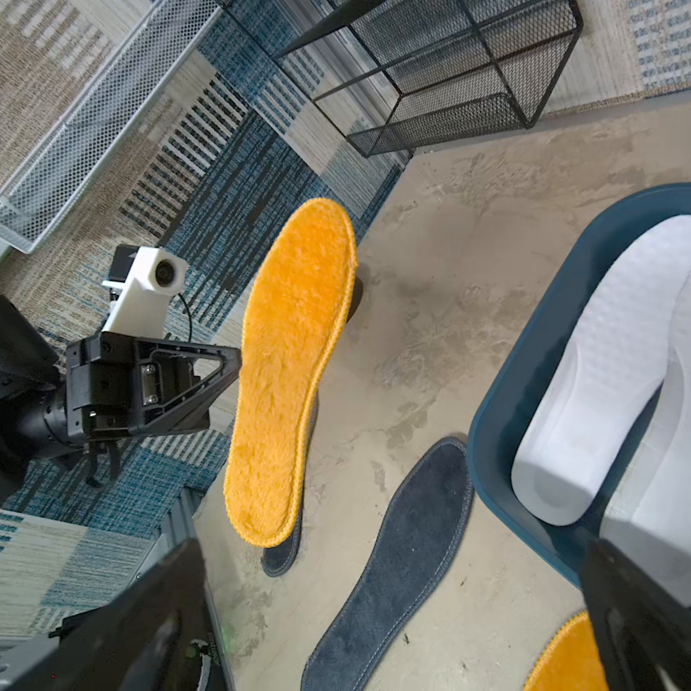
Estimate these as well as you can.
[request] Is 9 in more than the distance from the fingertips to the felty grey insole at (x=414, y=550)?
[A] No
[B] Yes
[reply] A
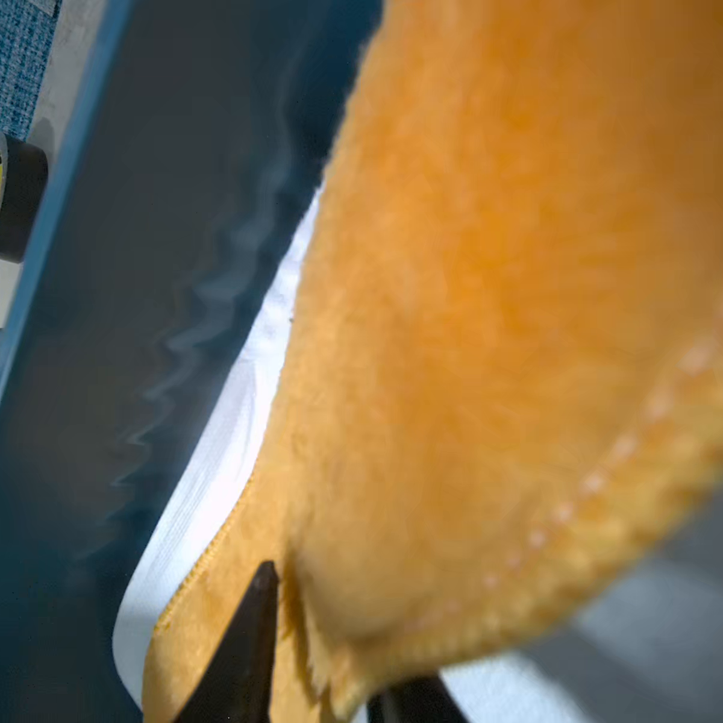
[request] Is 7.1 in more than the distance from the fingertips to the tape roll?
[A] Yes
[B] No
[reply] B
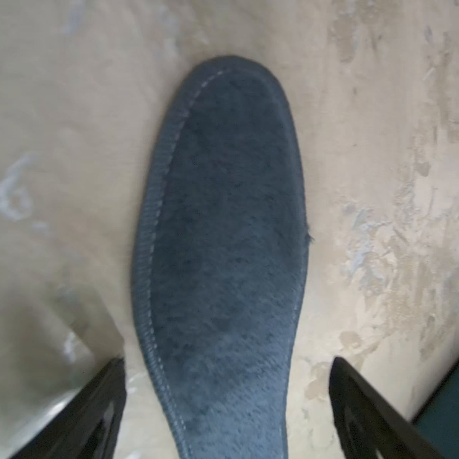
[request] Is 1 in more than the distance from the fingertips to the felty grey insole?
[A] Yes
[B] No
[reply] B
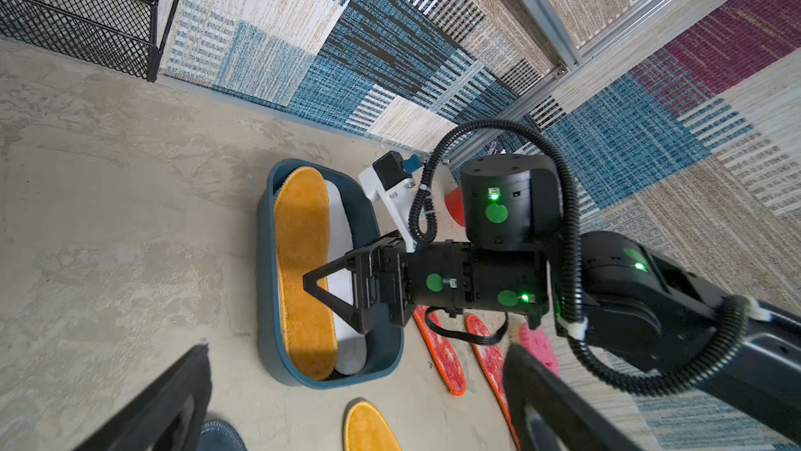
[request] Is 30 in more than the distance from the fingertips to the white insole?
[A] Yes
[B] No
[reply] A
